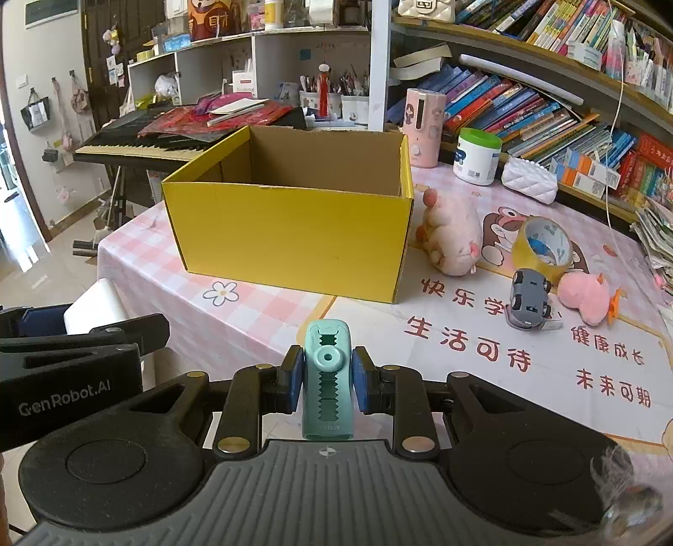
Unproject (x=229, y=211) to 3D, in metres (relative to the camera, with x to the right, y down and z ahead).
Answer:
(-0.089, -0.063, 0.280)

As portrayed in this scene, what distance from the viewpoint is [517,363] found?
0.25 m

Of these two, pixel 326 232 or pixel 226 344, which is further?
pixel 226 344

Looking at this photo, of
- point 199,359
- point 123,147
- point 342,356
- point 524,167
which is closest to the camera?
point 342,356

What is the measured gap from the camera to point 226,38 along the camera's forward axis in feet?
2.43

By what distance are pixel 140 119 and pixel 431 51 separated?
1.01m

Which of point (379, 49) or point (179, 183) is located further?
point (379, 49)

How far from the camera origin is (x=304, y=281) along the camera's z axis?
316 mm

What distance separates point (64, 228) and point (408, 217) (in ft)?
8.81

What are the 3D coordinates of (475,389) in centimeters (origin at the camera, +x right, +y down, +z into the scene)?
(4.3, 3.2, 8.0)

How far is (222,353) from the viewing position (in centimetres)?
33.1

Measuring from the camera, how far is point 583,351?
0.841 feet

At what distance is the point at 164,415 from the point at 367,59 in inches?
41.91

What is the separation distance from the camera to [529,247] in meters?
0.32

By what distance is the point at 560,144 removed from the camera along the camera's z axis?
0.53 meters

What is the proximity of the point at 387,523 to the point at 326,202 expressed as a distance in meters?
0.24

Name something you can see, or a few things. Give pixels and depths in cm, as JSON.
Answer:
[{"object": "yellow tape roll", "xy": [543, 244], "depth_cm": 37.2}, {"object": "open yellow cardboard box", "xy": [290, 235], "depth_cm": 28.2}, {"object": "pink dispenser", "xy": [423, 126], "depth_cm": 54.8}, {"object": "white tub", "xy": [478, 156], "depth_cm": 51.9}, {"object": "grey toy car", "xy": [529, 300], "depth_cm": 26.7}, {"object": "pink plush", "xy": [587, 296], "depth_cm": 27.2}]

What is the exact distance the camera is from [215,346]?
0.33 metres
